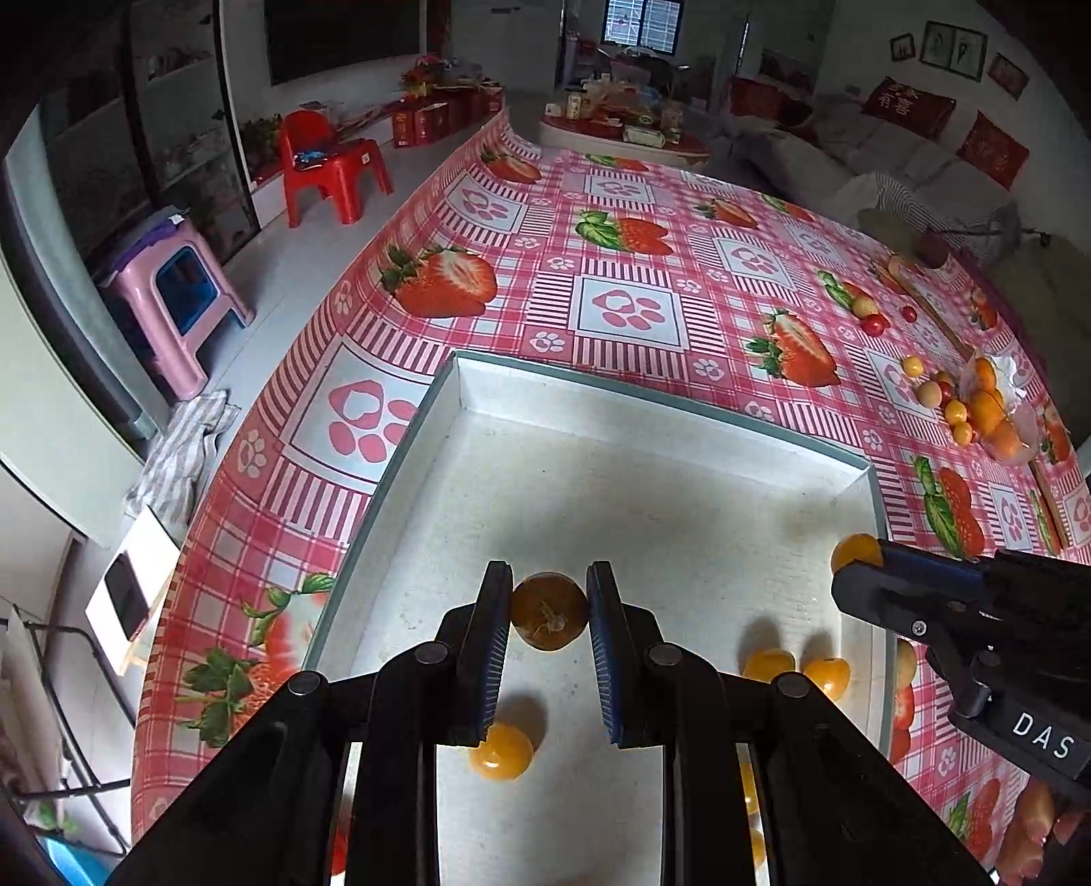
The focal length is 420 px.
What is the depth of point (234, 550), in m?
0.125
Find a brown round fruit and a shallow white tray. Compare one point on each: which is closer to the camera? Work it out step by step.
Brown round fruit: pixel (547, 601), depth ≈ 11.2 cm
Shallow white tray: pixel (717, 515), depth ≈ 18.0 cm
Depths: 11.2 < 18.0
Closer: brown round fruit
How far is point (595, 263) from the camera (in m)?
0.292
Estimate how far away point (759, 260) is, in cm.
33.0
